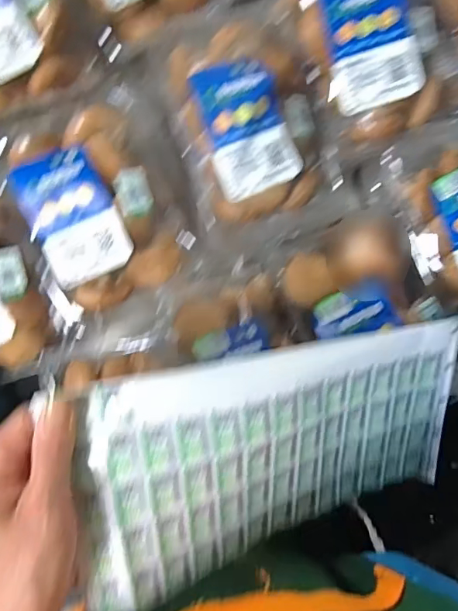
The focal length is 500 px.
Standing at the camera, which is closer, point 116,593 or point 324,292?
point 116,593

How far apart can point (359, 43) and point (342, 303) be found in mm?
205

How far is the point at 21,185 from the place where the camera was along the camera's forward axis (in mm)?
389

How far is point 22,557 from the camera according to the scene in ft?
0.846

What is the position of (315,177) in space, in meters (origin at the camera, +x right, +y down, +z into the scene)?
(0.075, -0.110, 0.430)

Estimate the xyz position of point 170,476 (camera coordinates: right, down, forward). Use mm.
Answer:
(-35, 101, 297)

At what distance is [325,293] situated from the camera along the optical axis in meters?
0.418

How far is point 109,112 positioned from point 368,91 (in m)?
0.211

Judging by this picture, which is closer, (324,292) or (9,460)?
(9,460)

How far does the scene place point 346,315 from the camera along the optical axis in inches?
15.47

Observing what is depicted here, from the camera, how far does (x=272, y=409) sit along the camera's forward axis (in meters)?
0.311

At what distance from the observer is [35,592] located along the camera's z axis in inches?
10.15

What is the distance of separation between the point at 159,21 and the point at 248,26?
81 millimetres

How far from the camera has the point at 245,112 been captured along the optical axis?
14.99 inches

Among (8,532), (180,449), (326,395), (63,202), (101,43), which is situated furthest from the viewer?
(101,43)

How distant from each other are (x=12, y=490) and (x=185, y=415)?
100mm

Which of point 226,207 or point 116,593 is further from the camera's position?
point 226,207

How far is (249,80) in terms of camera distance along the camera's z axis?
37.4 centimetres

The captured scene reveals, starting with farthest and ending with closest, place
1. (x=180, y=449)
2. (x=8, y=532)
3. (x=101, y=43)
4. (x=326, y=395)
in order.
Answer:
(x=101, y=43), (x=326, y=395), (x=180, y=449), (x=8, y=532)

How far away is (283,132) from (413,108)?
122mm

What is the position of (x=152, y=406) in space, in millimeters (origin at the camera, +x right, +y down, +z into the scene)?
(-44, 58, 291)

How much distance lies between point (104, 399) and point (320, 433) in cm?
14.6

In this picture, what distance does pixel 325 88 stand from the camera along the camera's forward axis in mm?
416
